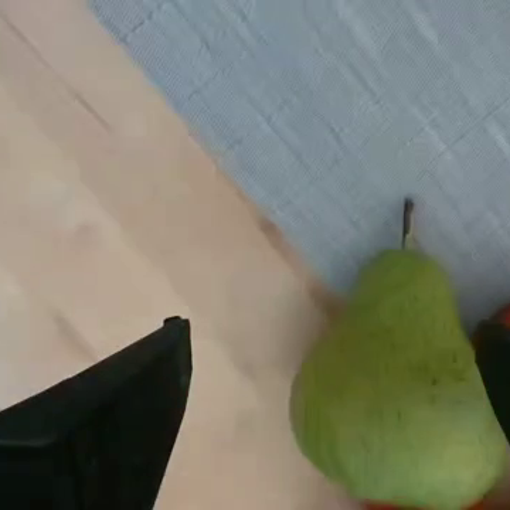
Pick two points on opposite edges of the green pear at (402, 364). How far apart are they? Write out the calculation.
Actual size ≈ 6.4 cm
Edges: (290, 405), (469, 341)
Size in pixels = sqrt((469 - 290)^2 + (405 - 341)^2) = 190 px
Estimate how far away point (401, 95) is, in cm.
17.9
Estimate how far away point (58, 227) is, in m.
0.185
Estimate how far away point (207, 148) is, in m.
0.180
